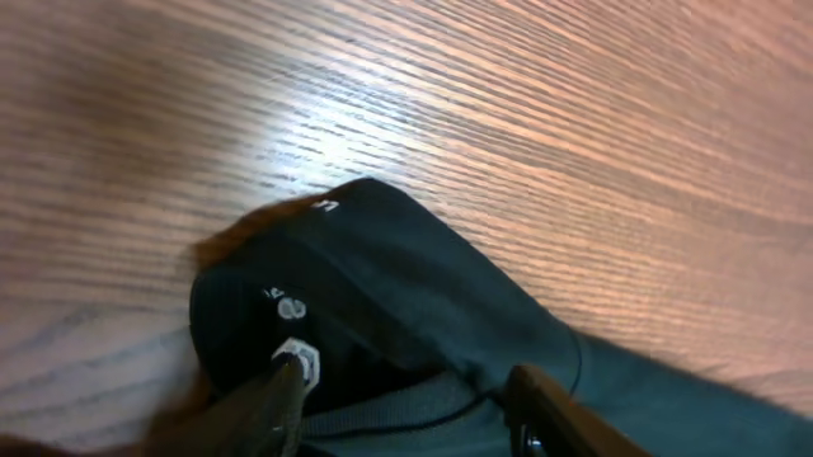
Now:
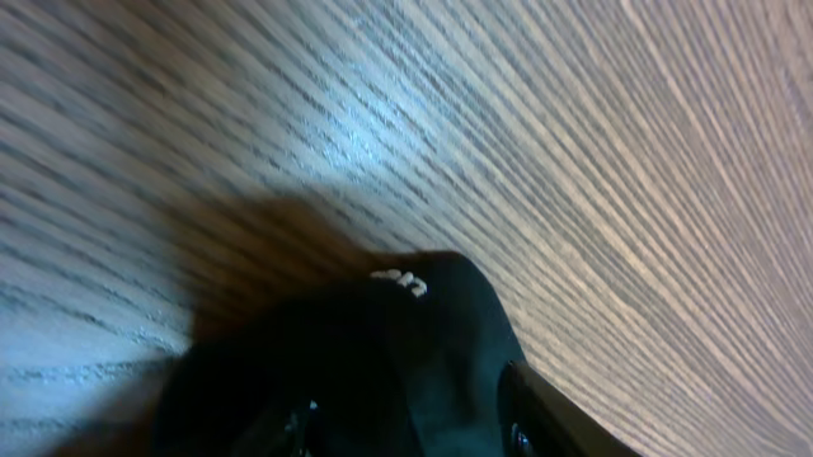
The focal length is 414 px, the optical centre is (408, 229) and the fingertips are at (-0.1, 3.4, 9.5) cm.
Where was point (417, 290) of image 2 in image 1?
[329, 207]
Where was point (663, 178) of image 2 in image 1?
[511, 60]
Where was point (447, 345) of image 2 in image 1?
[361, 235]
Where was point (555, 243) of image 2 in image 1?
[440, 142]
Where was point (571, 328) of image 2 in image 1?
[493, 202]
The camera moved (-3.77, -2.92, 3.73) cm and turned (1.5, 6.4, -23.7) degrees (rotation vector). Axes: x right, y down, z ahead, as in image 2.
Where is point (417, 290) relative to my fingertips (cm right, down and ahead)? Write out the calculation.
Same point in image 1: (329, 207)
Lens distortion: small
Without the rotation = (329, 207) rotated by (-1.5, -6.4, 23.7) degrees = (295, 177)
Disparity in x = 295 − 417 = -122 px
Pixels from centre = 295 − 408 = -113 px
Depth = (focal length × move right − pixels from centre × move ahead) / disparity = (414 × (-3.77) − (-113) × 3.73) / (-122) = (-1560.78 − (-421.49)) / (-122) = -1139.29 / (-122) = 9.3 cm
Right of the camera = (x − centre x) × depth / focal length = (417 − 408) × 9.3 / 414 = 0.2 cm
Down from the camera = (y − centre y) × depth / focal length = (290 − 229) × 9.3 / 414 = 1.4 cm
Offset = (right, down, depth) − fingertips = (0.2, 1.4, 9.3) − (-0.1, 3.4, 9.5) = (0.3, -2.0, -0.2) cm
Would closing now pinch that exact spot? no
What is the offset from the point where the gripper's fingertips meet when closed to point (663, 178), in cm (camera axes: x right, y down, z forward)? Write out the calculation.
Same point in image 1: (511, 60)
Lens distortion: small
Without the rotation = (511, 60) rotated by (-1.5, -6.4, 23.7) degrees = (518, 121)
Disparity in x = 518 − 663 = -145 px
Pixels from centre = 518 − 408 = 110 px
Depth = (focal length × move right − pixels from centre × move ahead) / disparity = (414 × (-3.77) − 110 × 3.73) / (-145) = (-1560.78 − 410.3) / (-145) = -1971.08 / (-145) = 13.6 cm
Right of the camera = (x − centre x) × depth / focal length = (663 − 408) × 13.6 / 414 = 8.4 cm
Down from the camera = (y − centre y) × depth / focal length = (178 − 229) × 13.6 / 414 = -1.7 cm
Offset = (right, down, depth) − fingertips = (8.4, -1.7, 13.6) − (-0.1, 3.4, 9.5) = (8.5, -5.1, 4.1) cm
Would closing now pinch that exact spot? no
